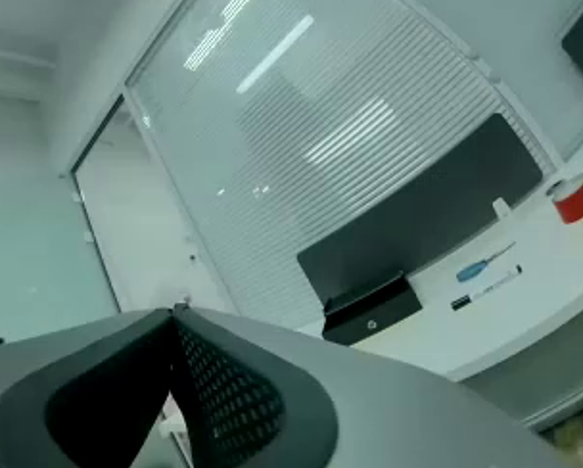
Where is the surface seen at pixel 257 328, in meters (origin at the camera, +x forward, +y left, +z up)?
(0.104, 0.010, -0.033)

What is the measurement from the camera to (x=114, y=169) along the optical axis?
171.0 centimetres

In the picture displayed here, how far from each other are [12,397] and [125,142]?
2.013 metres

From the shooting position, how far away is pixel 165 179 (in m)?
1.306

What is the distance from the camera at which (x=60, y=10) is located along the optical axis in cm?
135.5

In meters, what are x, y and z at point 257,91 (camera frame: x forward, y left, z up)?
(1.097, 0.108, 0.574)

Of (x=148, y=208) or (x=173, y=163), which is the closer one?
(x=173, y=163)

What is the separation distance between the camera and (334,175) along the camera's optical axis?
1.054 meters

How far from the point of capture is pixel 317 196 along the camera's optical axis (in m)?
1.090

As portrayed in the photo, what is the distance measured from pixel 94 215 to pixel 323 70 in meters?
1.768

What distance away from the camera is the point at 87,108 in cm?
146.9

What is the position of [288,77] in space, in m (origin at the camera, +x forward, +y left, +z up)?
(1.040, -0.021, 0.589)

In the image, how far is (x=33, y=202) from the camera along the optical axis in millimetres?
1418

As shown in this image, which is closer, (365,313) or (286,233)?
(365,313)

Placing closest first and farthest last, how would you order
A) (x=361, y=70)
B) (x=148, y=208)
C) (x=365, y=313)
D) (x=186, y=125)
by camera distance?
(x=365, y=313)
(x=361, y=70)
(x=186, y=125)
(x=148, y=208)

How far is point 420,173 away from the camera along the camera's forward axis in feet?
2.996

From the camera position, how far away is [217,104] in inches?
46.11

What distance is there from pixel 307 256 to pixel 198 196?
1.843 feet

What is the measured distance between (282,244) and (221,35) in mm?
969

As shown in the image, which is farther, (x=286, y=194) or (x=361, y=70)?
(x=286, y=194)

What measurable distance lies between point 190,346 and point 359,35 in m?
1.126

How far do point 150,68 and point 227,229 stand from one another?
3.304 ft

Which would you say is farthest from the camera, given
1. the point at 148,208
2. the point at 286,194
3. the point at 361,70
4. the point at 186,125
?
the point at 148,208
